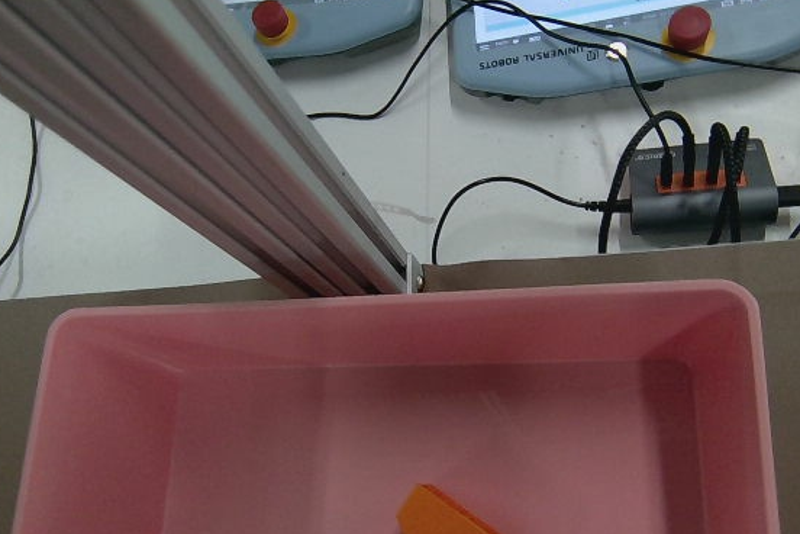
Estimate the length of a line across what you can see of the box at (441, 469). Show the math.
Physical span ≈ 31.9 cm
Endpoints: (25, 469), (773, 469)
Apparent span = 773 - 25 = 748 px
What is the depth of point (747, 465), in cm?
26.0
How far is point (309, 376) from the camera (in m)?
0.40
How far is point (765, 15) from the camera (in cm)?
48.7
